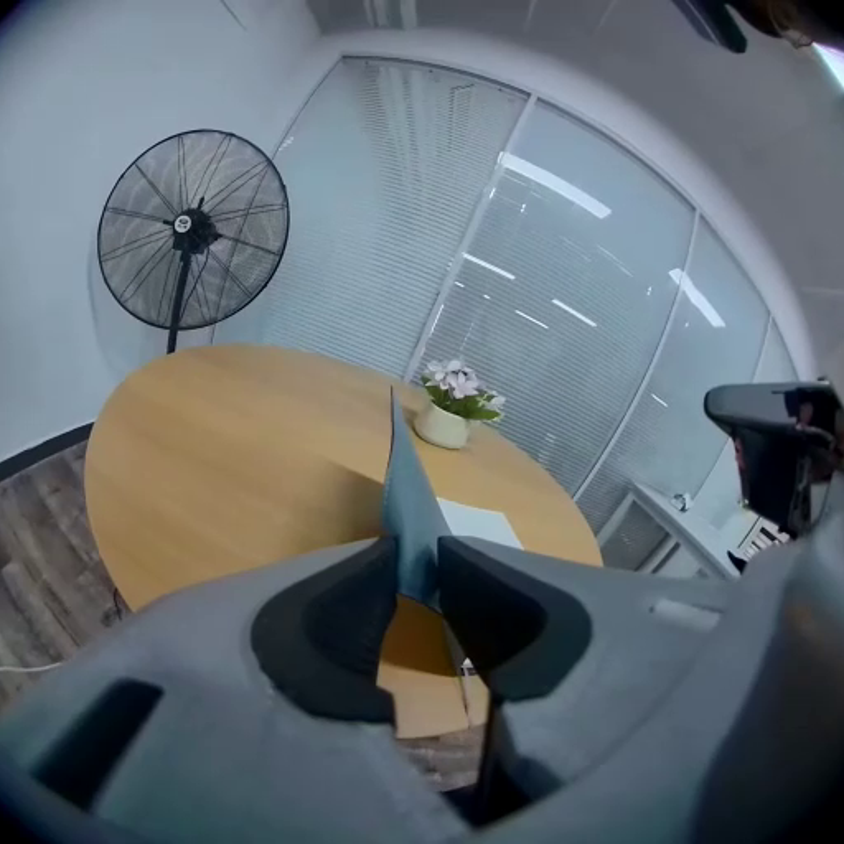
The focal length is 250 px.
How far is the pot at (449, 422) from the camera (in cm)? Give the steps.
Real span ~ 12.7 cm
Opposite edges: (417, 415), (467, 441)
Span in pixels = sqrt((467 - 417)**2 + (441 - 415)**2) = 56 px
Distance from the camera = focal length * real span / span in pixels = 250 * 12.7 / 56 = 56.7 cm
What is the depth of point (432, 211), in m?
0.88
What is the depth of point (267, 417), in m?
0.35
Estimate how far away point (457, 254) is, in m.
0.93
